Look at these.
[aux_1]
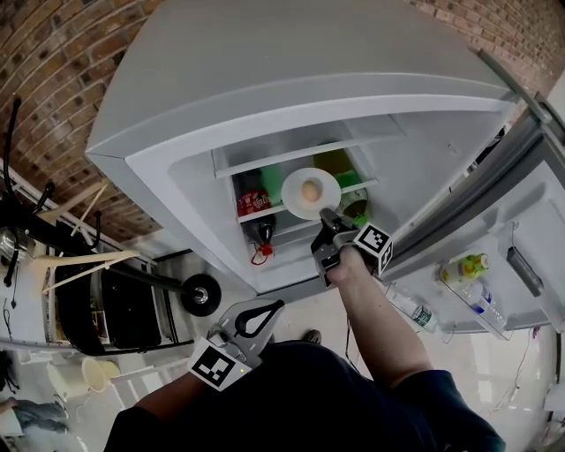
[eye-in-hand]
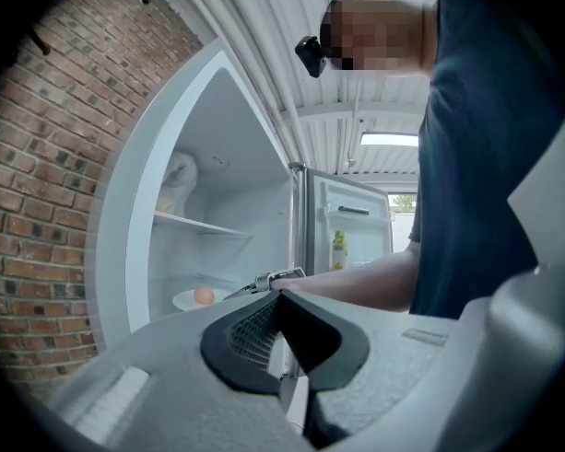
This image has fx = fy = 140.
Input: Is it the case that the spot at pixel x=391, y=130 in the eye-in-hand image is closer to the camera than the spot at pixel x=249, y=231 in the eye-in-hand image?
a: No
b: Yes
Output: a
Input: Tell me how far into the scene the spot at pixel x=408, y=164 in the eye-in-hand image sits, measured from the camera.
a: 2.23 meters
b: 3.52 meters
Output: a
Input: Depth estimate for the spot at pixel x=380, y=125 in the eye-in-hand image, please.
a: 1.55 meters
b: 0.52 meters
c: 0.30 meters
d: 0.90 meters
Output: a
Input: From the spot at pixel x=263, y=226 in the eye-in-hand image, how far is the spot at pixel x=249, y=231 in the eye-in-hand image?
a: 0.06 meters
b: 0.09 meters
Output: a
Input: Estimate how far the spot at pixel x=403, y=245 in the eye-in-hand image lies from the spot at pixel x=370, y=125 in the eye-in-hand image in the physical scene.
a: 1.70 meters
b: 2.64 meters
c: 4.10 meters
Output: b
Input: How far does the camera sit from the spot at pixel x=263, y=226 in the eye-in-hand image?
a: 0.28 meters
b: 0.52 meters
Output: b
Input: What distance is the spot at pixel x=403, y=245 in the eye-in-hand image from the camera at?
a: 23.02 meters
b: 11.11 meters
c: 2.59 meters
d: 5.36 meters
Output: c
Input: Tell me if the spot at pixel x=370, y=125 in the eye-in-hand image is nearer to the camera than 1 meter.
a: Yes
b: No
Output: b
